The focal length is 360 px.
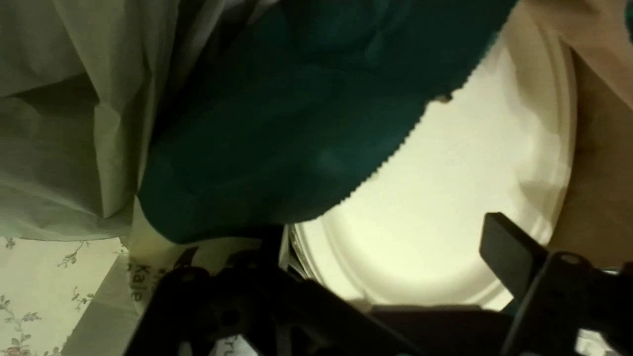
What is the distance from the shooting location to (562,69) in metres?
0.272

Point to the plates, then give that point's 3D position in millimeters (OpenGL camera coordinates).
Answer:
(445, 188), at (88, -5, -252)

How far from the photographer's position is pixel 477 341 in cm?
8.5

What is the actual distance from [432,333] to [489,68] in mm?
221

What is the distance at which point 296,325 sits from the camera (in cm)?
9.0

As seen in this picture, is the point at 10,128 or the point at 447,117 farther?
the point at 447,117

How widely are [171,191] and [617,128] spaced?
30.9 centimetres

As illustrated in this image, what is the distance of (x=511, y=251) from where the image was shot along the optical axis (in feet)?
0.447

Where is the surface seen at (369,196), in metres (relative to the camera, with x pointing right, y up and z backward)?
(0.031, -0.010, -0.220)

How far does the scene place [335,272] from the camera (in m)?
0.199

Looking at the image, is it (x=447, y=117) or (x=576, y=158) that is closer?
(x=447, y=117)

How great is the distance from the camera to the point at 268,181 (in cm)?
11.2

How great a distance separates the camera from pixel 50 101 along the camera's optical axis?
16.3 cm

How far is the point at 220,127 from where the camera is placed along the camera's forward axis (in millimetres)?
125

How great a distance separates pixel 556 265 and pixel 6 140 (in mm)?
214

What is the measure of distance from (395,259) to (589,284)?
13.3 cm

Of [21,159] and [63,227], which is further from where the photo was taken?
[63,227]

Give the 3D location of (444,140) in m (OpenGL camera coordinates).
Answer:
(0.086, 0.027, -0.246)
